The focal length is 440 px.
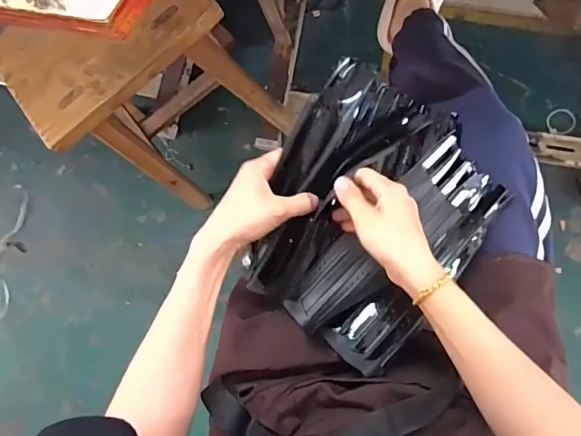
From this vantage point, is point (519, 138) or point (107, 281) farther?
point (107, 281)

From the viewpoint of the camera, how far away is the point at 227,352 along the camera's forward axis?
48.3 cm

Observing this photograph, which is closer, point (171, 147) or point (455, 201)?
point (455, 201)

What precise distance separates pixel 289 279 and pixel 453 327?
6.55 inches

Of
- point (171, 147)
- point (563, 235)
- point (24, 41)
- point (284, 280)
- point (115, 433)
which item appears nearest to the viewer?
point (115, 433)

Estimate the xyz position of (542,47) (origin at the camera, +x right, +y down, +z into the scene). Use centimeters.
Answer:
(59.5, -40.3, 102.6)

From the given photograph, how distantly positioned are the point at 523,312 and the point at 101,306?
104.1 cm

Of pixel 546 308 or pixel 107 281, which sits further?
pixel 107 281

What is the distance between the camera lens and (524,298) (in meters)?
0.461

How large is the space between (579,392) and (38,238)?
135.2 centimetres

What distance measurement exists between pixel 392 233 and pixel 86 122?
48.8 centimetres

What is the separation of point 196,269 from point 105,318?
0.916 m

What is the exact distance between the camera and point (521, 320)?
452 mm

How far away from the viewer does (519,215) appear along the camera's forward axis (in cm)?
48.2

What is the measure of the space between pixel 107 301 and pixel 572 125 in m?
1.207

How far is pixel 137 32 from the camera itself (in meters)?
0.623

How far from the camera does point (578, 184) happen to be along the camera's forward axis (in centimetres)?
97.3

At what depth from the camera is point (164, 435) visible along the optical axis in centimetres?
35.5

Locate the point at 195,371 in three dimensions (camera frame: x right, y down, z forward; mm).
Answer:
(-81, 131, 382)

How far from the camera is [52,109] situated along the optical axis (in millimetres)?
647

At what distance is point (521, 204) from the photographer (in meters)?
0.482

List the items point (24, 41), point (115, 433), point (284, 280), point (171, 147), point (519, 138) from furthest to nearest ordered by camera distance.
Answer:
1. point (171, 147)
2. point (24, 41)
3. point (519, 138)
4. point (284, 280)
5. point (115, 433)

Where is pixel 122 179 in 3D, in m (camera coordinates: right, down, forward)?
(-0.423, -0.098, 1.142)
